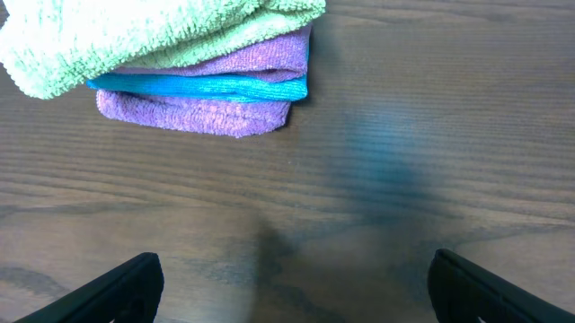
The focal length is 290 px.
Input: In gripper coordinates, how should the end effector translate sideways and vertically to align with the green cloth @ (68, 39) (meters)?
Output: left 0.105 m, up 0.064 m
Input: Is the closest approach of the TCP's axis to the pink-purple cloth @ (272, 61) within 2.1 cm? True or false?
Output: false
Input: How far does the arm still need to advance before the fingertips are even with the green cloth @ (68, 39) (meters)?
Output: 0.078 m
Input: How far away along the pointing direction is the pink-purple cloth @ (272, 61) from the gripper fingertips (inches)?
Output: 4.2 in
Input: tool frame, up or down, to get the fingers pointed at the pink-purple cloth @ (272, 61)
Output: up
